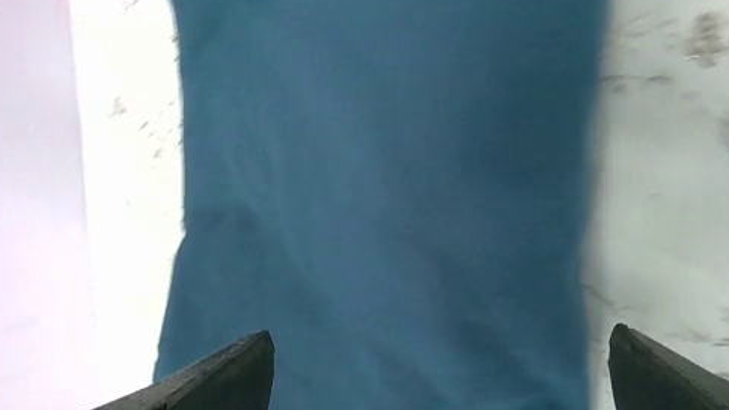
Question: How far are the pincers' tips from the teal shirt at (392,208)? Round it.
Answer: 7 cm

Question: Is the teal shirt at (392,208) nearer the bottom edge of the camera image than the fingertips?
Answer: no

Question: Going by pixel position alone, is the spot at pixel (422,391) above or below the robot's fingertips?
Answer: below

